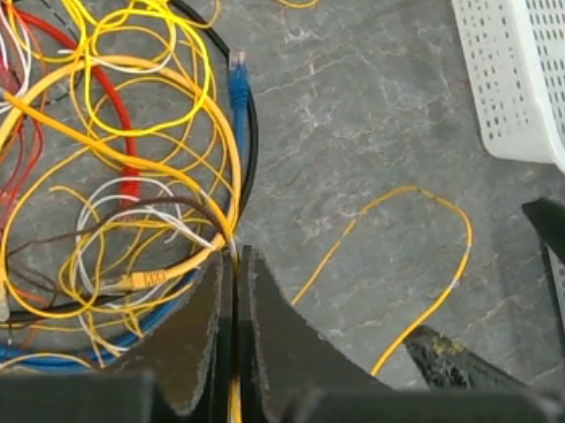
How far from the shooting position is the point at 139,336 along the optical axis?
41.0cm

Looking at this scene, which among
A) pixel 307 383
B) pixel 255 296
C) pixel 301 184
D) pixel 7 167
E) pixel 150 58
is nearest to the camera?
pixel 307 383

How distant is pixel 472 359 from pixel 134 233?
0.27 metres

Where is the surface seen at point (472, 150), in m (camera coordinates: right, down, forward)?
(0.169, -0.055, 0.575)

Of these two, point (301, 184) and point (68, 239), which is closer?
point (68, 239)

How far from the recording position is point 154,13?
0.42 metres

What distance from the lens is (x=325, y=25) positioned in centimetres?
52.4

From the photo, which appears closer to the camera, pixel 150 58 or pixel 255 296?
pixel 255 296

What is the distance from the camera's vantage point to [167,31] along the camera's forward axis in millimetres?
457

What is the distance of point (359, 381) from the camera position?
7.8 cm

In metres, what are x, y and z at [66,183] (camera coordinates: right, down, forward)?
(-0.143, -0.019, 0.410)

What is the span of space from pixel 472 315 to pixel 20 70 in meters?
0.41

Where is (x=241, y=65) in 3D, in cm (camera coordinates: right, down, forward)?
(-3.1, -10.8, 46.1)

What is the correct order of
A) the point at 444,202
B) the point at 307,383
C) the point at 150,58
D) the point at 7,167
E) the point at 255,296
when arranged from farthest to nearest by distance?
the point at 444,202, the point at 150,58, the point at 7,167, the point at 255,296, the point at 307,383

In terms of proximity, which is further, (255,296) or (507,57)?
(507,57)

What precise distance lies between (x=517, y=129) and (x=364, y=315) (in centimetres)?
19.5

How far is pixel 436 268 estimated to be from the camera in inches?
21.23

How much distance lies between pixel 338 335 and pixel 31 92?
28.1 cm

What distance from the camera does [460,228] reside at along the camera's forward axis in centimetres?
55.7

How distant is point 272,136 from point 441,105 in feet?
0.57

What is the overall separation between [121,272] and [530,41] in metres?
0.34

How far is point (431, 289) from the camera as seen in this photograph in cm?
53.4

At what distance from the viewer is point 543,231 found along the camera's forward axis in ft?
0.91
